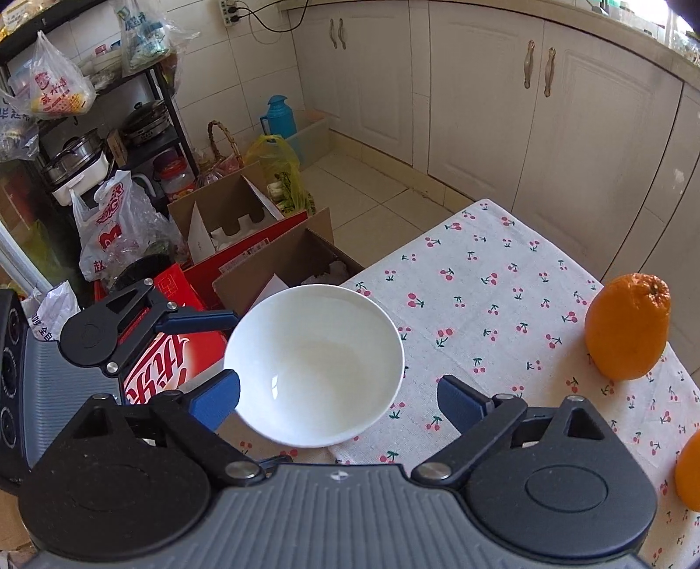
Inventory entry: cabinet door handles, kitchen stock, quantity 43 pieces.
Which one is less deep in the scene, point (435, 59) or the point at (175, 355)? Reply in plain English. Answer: Going with the point at (175, 355).
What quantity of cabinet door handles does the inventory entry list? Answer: The entry lists 43 pieces.
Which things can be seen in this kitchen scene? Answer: In view are a white bowl, orange fruits, a patterned tablecloth, cardboard boxes, plastic bags, a blue jug, a shelf with pots, white cabinets and black gripper parts.
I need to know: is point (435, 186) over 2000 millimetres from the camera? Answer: no
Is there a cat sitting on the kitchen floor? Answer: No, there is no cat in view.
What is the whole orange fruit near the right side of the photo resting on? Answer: A cherry-patterned tablecloth
